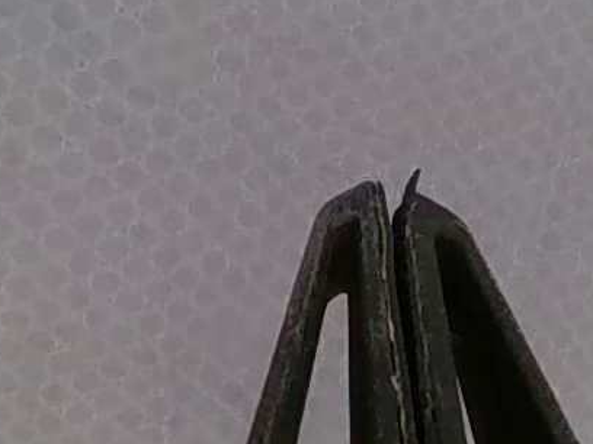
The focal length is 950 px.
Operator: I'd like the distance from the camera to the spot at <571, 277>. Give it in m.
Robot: 0.274m
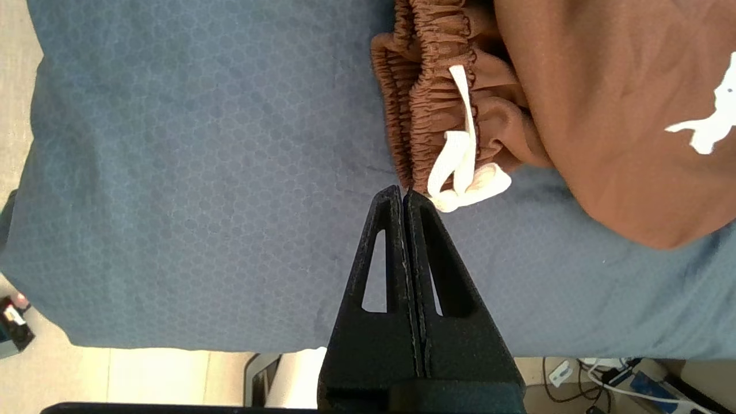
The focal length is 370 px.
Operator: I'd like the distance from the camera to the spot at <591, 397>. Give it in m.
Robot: 1.265m
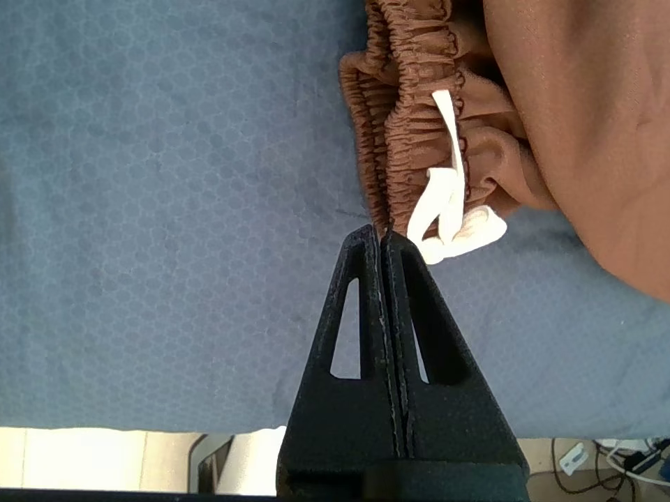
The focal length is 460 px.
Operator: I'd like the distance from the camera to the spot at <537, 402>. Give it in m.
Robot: 0.345m
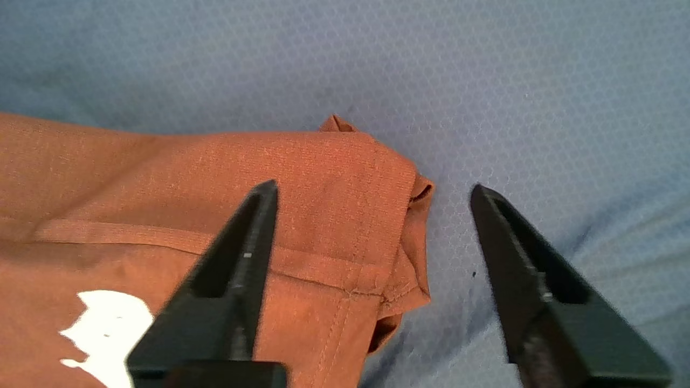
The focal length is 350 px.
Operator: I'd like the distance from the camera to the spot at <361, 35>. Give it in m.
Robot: 0.219m
